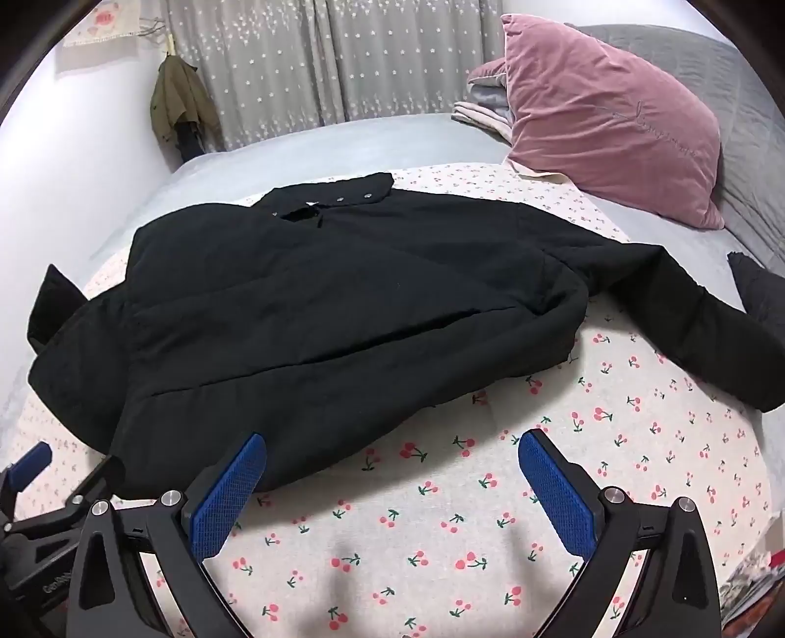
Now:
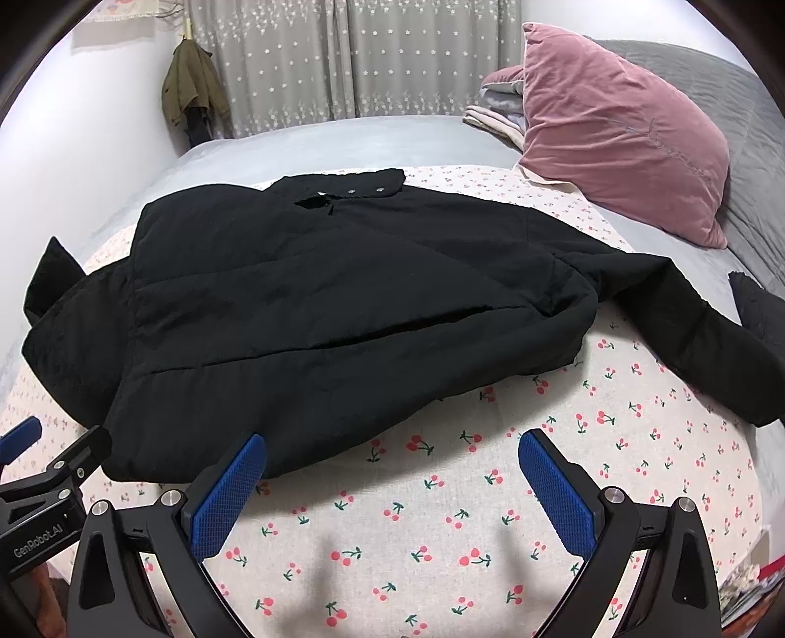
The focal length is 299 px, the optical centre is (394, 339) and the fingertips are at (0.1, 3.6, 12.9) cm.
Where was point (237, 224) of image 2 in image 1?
[227, 243]
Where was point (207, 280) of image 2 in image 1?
[201, 301]
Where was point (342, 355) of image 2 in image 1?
[333, 368]
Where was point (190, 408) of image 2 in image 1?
[192, 427]
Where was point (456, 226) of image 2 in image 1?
[445, 229]
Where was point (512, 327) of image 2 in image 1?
[501, 329]
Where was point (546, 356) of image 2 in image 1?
[536, 357]
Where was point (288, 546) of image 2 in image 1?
[290, 554]
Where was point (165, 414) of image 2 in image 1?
[168, 434]
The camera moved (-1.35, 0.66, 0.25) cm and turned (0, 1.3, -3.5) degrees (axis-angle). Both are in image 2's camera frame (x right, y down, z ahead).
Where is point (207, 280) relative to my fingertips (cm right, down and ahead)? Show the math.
In image 1: (201, 301)
Lens distortion: too large to triangulate
Depth ≈ 22.0 cm
Right of the camera ≈ -16.3 cm
Down from the camera ≈ -5.1 cm
Offset = (right, down, depth) - fingertips = (-16.3, -5.1, 22.0) - (0.1, 3.6, 12.9) = (-16.4, -8.7, 9.1) cm
If I closed now, would that point be between the fingertips? no
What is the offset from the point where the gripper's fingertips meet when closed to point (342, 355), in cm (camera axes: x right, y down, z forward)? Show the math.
In image 1: (333, 368)
Lens distortion: small
Corrected for the turn = (333, 368) rotated by (0, -1.3, 3.5) degrees = (324, 364)
Shift in x = 324 - 342 = -18 px
Pixels from centre = 324 - 394 = -70 px
Depth = (focal length · move right - pixels from centre · move ahead) / shift = (299 · (-1.35) - (-70) · 0.25) / (-18) = (-403.65 - (-17.5)) / (-18) = -386.15 / (-18) = 21.5 cm
Right of the camera = (x - centre x) · depth / focal length = (342 - 394) · 21.5 / 299 = -3.7 cm
Down from the camera = (y - centre y) · depth / focal length = (355 - 339) · 21.5 / 299 = 1.2 cm
Offset = (right, down, depth) - fingertips = (-3.7, 1.2, 21.5) - (0.1, 3.6, 12.9) = (-3.8, -2.4, 8.6) cm
If I closed now, would that point be between the fingertips? no
